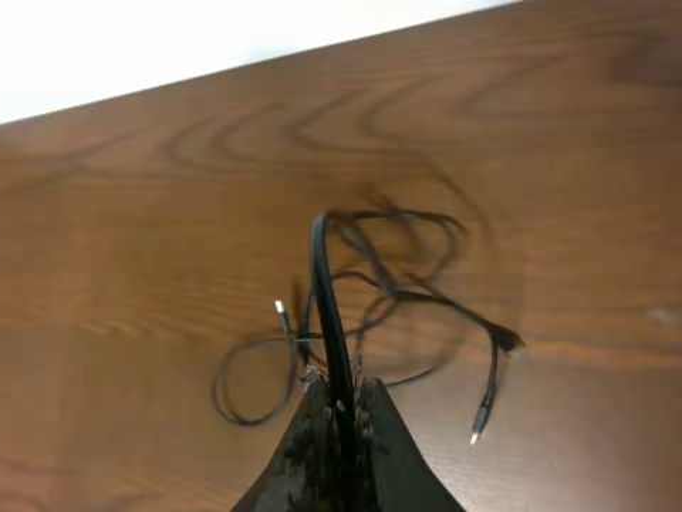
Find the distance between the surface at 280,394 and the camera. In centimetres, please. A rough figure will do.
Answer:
49 centimetres
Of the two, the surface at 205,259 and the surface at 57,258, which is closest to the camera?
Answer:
the surface at 205,259
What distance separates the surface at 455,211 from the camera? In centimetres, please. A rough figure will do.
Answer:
45 centimetres
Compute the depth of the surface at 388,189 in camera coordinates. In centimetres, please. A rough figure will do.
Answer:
48 centimetres
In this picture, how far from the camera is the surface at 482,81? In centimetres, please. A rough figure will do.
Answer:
46 centimetres
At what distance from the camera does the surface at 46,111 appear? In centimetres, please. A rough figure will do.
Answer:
76 centimetres
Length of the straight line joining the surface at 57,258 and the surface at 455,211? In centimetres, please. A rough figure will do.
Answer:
59 centimetres
